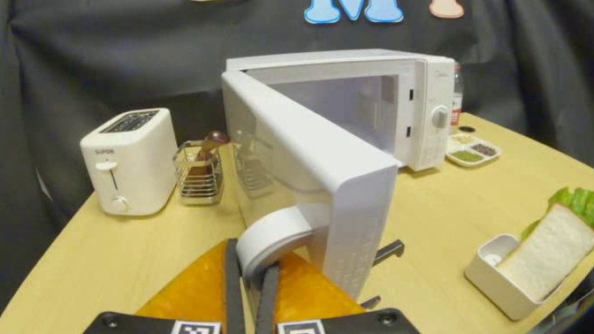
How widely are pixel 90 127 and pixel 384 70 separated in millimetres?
802

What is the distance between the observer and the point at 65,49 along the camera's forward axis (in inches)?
20.77

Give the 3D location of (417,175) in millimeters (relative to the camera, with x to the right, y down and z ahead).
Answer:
(273, 31, 599)

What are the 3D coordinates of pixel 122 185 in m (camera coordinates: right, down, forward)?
(-0.304, 0.051, 0.434)

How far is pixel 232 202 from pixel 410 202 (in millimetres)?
341

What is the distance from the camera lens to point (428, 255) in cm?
38.0

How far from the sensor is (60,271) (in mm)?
306

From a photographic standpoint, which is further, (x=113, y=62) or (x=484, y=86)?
(x=484, y=86)

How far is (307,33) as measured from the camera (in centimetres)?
75.1

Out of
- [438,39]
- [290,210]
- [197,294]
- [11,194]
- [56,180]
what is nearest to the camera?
[197,294]

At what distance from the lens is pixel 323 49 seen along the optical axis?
789 mm

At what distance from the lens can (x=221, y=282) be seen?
0.108 m

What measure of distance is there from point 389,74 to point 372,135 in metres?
0.195

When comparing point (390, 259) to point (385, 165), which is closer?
point (385, 165)

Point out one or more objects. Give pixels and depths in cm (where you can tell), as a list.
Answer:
- white toaster (130, 160): 42.0 cm
- wire rack (201, 171)
- wooden table (103, 261): 35.3 cm
- white microwave (386, 98): 55.7 cm
- small white tray (492, 275)

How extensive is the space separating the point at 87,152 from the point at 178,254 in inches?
10.04

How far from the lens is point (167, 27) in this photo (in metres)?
0.616

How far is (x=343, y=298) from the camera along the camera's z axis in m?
0.102
